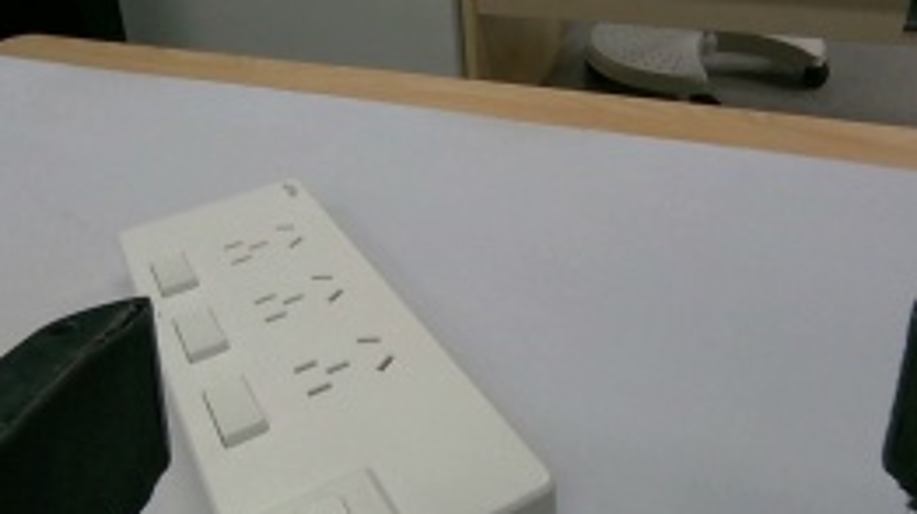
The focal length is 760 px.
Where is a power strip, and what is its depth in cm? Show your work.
Position in the image: (369, 470)
Edge pixels: (197, 462), (438, 350)
Apparent span = √((438 - 197)² + (462 - 350)²) = 266 px
Physical span ≈ 8.2 cm
Distance from the camera = focal length × physical span / apparent span = 760 × 8.2 / 266 = 23.4 cm
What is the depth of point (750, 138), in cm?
44.8
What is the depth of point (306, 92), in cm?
56.2
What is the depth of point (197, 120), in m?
0.485
